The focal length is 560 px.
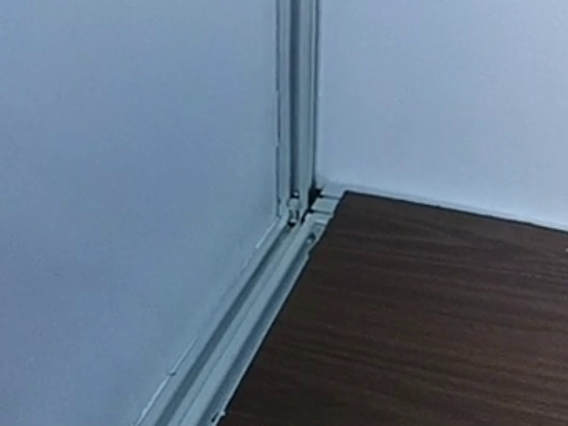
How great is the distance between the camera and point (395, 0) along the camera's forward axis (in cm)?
44.2

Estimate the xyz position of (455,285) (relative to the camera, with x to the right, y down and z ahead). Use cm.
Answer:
(12.1, 5.1, 38.2)

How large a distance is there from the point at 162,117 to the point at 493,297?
0.250 meters

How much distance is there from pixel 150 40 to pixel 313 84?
0.779 feet

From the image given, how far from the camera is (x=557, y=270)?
39.7 cm

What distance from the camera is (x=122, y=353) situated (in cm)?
28.9

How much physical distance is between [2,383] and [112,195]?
105 mm

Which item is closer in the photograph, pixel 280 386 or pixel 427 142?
pixel 280 386

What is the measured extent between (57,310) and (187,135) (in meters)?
0.143

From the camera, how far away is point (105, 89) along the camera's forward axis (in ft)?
0.808

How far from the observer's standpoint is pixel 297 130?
1.658 feet

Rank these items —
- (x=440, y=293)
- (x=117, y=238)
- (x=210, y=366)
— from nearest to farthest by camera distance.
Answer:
(x=117, y=238) → (x=210, y=366) → (x=440, y=293)

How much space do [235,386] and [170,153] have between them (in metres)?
0.138

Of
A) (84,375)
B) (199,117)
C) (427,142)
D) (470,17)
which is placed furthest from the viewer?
(427,142)

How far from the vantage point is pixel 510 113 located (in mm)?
450

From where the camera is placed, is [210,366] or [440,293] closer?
[210,366]

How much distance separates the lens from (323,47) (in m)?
0.482

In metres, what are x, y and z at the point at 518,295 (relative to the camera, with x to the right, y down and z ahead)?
(0.166, 0.057, 0.371)

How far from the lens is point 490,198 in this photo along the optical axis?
19.27 inches

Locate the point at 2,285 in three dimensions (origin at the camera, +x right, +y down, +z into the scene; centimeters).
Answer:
(-10.9, 2.6, 19.7)

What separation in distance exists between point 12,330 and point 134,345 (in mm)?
102

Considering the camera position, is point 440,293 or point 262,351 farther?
point 440,293

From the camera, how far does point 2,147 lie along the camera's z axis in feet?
0.620
